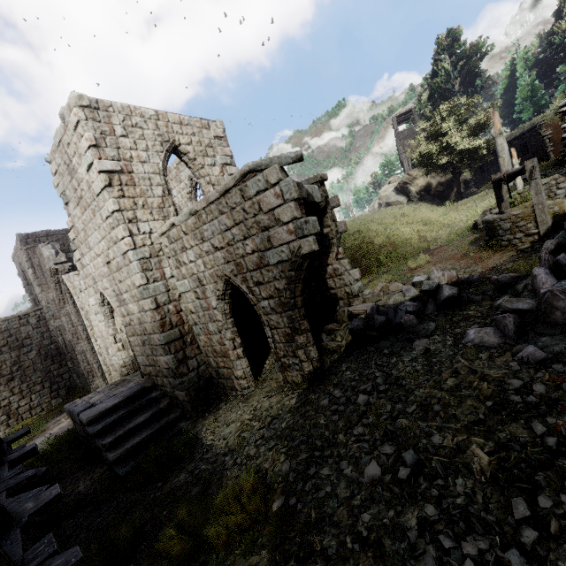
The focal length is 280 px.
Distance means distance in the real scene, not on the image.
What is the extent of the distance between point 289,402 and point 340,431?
2067mm

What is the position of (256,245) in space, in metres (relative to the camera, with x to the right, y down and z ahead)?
(-0.66, -0.95, 7.13)

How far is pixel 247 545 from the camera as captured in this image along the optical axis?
395 centimetres

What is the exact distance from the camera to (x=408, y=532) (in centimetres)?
307

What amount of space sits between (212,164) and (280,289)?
26.0 feet

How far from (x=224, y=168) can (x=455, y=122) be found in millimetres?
18625

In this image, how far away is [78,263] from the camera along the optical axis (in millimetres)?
12711

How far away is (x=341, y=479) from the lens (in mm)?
4141

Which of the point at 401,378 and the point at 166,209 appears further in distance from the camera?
the point at 166,209

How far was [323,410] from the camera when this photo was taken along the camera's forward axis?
584cm

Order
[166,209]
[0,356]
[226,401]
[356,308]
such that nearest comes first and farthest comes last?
[356,308] < [226,401] < [166,209] < [0,356]

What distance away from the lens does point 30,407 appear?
17.2 meters

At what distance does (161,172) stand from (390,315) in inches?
362

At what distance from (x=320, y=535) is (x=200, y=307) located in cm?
721

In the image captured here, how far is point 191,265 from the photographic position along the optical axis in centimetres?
919

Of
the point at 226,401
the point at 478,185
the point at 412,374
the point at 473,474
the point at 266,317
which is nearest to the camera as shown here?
the point at 473,474

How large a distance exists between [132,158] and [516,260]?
1204 cm

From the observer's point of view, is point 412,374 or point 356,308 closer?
point 412,374

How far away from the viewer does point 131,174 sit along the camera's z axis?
9.55 meters

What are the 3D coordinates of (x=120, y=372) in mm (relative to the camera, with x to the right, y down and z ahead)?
(-7540, 4171, 13148)

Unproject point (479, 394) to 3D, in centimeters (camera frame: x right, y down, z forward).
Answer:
(296, 168, 426)

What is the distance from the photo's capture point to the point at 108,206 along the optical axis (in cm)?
907

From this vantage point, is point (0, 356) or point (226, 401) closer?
point (226, 401)
